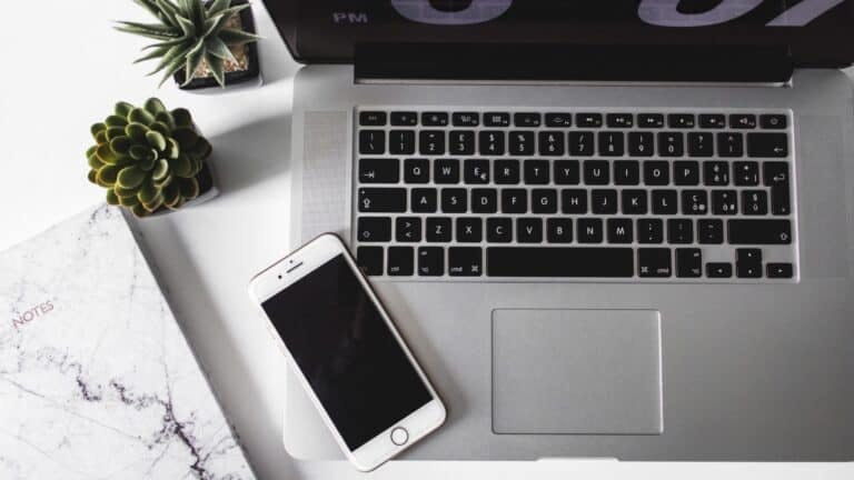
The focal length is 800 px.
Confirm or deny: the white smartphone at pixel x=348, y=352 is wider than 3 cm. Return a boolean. True
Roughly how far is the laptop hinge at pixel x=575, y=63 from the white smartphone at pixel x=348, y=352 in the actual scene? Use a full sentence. The Euclidean distance from the laptop hinge at pixel x=575, y=63 to the white smartphone at pixel x=348, y=352 measures 22.9 cm.
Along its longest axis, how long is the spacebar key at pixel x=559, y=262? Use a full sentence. Tip to tip, the spacebar key at pixel x=559, y=262 measures about 9.1 cm.
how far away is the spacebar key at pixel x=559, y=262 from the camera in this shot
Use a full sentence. The camera is separated from the spacebar key at pixel x=559, y=262 by 49.7 cm.
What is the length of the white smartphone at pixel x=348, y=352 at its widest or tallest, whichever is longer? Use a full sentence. The physical length of the white smartphone at pixel x=348, y=352 comes to roughly 14.0 cm.
